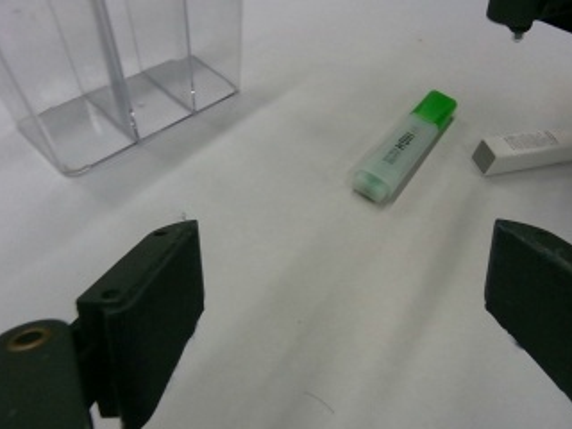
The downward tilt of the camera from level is 53 degrees.
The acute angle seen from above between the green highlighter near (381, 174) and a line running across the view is 52 degrees.
